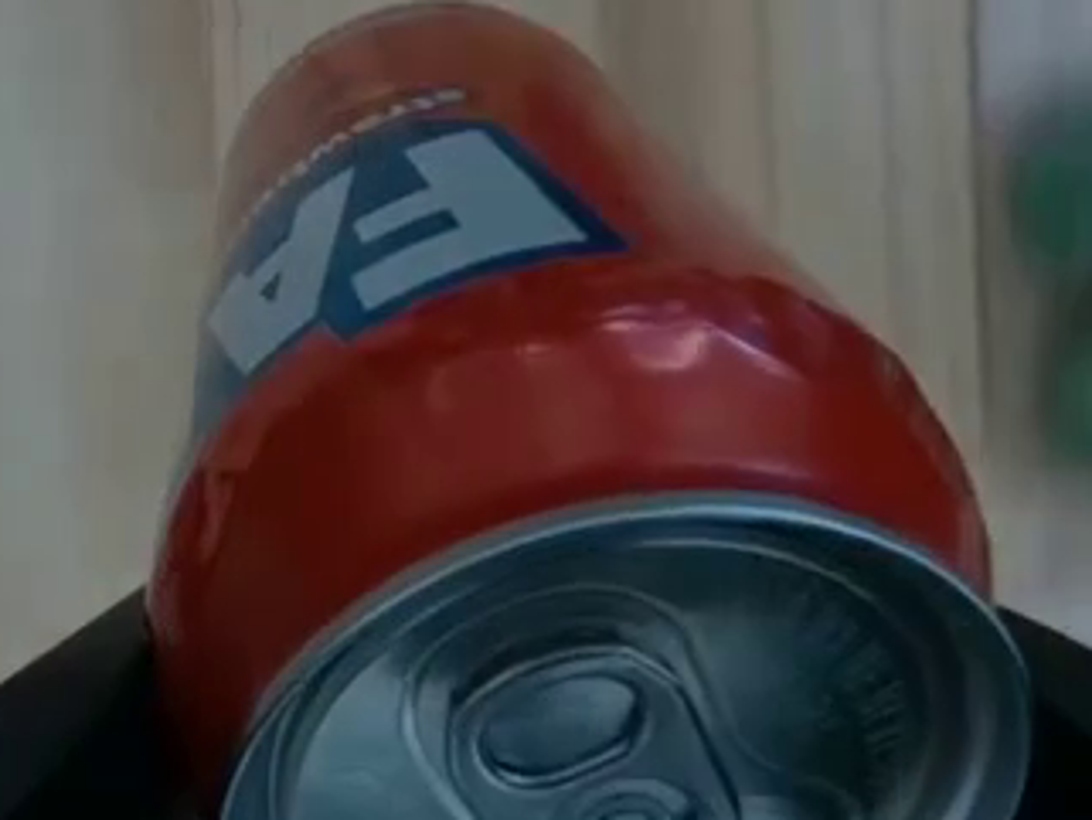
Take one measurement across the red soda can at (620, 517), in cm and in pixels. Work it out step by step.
Physical size ≈ 5.5 cm
Edges: (168, 517), (978, 517)
Size in pixels = 978 − 168 = 810 px
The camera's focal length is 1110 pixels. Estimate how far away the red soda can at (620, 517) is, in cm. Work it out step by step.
Distance = focal length × physical size ÷ size in pixels = 1110 × 5.5 ÷ 810 = 7.5 cm
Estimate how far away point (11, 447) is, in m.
0.296
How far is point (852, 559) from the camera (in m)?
0.069
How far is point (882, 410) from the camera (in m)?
0.072
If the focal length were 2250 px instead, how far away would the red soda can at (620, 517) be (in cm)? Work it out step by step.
Distance = focal length × physical size ÷ size in pixels = 2250 × 5.5 ÷ 810 = 15.3 cm
